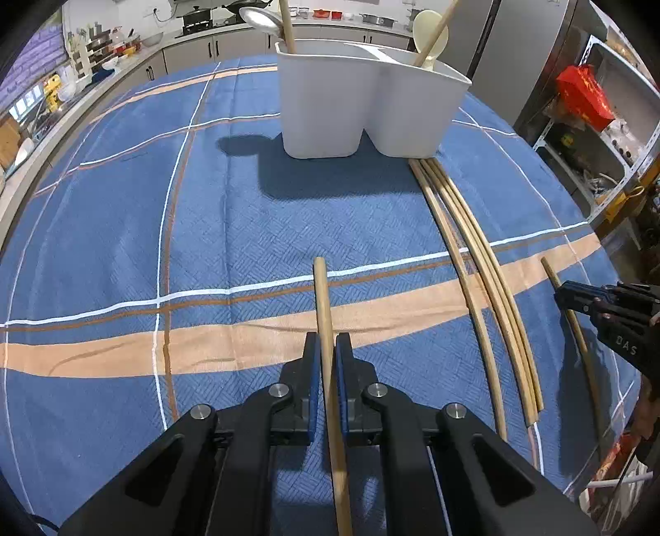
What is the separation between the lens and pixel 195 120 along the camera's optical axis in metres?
0.223

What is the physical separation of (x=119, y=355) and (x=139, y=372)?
0.064 feet

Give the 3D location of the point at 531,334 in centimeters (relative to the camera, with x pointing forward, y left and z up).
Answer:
(14.2, -15.3, -4.5)

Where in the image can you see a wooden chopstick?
[323, 297]

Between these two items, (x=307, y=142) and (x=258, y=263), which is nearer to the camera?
(x=258, y=263)

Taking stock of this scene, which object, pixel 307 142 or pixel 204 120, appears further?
pixel 204 120

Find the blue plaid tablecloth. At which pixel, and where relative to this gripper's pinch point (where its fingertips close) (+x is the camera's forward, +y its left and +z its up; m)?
[123,230], offset (0.016, 0.159, 0.069)

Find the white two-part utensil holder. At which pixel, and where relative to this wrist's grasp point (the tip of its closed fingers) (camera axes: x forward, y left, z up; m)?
(363, 107), offset (0.027, -0.026, 0.159)

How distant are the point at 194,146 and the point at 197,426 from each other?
0.237m

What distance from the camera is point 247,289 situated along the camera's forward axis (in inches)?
5.48

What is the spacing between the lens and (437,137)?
191mm

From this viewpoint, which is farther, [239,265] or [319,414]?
[239,265]

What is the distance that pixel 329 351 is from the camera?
125 millimetres

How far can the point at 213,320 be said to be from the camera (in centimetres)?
12.8

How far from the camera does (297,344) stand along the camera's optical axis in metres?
0.128

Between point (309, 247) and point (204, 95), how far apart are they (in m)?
0.310

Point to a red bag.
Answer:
[585, 95]

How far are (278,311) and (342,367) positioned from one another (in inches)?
2.20

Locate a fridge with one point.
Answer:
(524, 54)

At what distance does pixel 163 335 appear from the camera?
11.9 centimetres

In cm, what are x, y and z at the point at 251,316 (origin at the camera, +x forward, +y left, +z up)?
(13.2, 4.2, -2.3)

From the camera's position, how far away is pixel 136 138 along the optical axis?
0.675 feet
